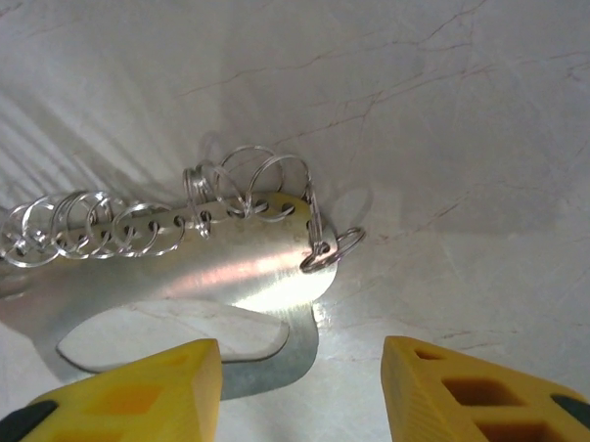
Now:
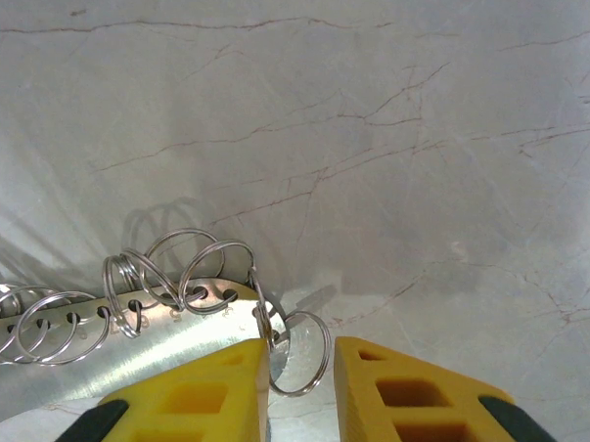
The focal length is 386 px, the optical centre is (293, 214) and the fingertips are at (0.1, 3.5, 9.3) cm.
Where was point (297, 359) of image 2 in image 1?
[345, 273]
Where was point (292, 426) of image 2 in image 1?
[338, 336]
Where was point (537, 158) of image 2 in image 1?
[586, 82]
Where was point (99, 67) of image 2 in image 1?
[185, 1]
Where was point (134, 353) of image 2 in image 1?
[202, 260]
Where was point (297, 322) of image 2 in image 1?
[348, 242]
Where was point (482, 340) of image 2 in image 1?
[522, 262]
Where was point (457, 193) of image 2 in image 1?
[503, 116]
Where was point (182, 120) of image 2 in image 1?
[253, 49]
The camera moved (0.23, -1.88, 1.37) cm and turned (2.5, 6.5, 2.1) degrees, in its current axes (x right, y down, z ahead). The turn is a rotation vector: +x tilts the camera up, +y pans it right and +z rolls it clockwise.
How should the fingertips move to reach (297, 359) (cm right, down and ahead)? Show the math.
In image 1: (345, 273)
Lens distortion: small
Without the rotation = (345, 273) rotated by (-2.5, -6.5, -2.1) degrees = (304, 289)
Disparity in y = 289 − 359 = -70 px
Pixels from centre = 289 − 214 = 75 px
Depth = (focal length × move down − pixels from centre × move ahead) / disparity = (386 × (-1.88) − 75 × 1.37) / (-70) = (-725.68 − 102.75) / (-70) = -828.43 / (-70) = 11.8 cm
Right of the camera = (x − centre x) × depth / focal length = (297 − 293) × 11.8 / 386 = 0.1 cm
Down from the camera = (y − centre y) × depth / focal length = (359 − 214) × 11.8 / 386 = 4.4 cm
From the fingertips = (right, down, depth) − fingertips = (0.1, 4.4, 11.8) − (0.1, 3.5, 9.3) = (0.0, 0.9, 2.5) cm
Would the fingertips close on that exact spot? no
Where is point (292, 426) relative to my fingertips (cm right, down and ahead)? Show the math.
In image 1: (338, 336)
Lens distortion: small
Without the rotation = (338, 336) rotated by (-2.5, -6.5, -2.1) degrees = (299, 353)
Disparity in y = 353 − 426 = -73 px
Pixels from centre = 353 − 214 = 139 px
Depth = (focal length × move down − pixels from centre × move ahead) / disparity = (386 × (-1.88) − 139 × 1.37) / (-73) = (-725.68 − 190.43) / (-73) = -916.11 / (-73) = 12.5 cm
Right of the camera = (x − centre x) × depth / focal length = (292 − 293) × 12.5 / 386 = 0.0 cm
Down from the camera = (y − centre y) × depth / focal length = (426 − 214) × 12.5 / 386 = 6.9 cm
From the fingertips = (right, down, depth) − fingertips = (0.0, 6.9, 12.5) − (0.1, 3.5, 9.3) = (-0.1, 3.4, 3.2) cm
Would the fingertips close on that exact spot? no
